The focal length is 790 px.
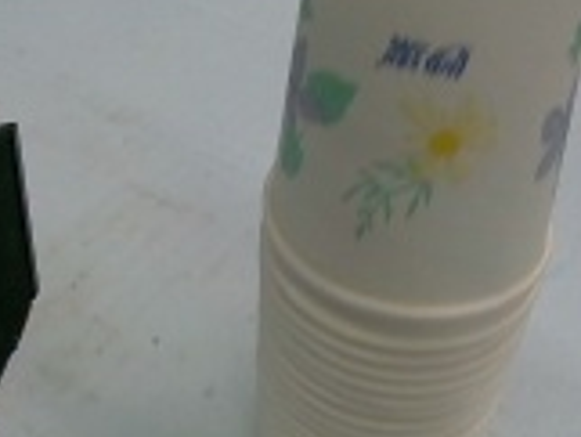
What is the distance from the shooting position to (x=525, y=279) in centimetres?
18.2

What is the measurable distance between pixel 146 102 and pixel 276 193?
24.9cm

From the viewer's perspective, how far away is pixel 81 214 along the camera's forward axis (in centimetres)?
35.1

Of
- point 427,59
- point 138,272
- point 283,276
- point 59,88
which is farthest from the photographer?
point 59,88

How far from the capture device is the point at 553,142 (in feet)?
0.53

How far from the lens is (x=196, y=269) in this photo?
330mm

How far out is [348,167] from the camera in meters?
0.16

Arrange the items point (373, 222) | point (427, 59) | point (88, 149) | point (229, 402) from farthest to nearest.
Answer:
1. point (88, 149)
2. point (229, 402)
3. point (373, 222)
4. point (427, 59)

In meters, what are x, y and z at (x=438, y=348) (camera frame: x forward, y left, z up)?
(0.181, -0.034, -0.030)

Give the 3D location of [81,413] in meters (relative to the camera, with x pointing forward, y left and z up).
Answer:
(0.274, 0.074, -0.069)

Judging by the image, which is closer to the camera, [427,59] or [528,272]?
[427,59]

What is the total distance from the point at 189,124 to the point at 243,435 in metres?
0.19

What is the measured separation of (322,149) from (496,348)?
0.07m

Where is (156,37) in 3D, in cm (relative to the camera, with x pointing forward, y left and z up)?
(47.3, 8.1, 11.0)

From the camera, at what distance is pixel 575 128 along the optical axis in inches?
16.32

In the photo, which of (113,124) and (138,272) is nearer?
(138,272)

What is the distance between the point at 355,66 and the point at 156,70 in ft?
1.04

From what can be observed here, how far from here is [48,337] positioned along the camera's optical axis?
0.30 m

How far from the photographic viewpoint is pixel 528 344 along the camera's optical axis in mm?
306

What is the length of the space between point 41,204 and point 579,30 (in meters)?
0.27

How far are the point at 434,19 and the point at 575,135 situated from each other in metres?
0.30

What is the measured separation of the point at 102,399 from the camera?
279mm

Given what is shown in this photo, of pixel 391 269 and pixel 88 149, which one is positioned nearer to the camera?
pixel 391 269
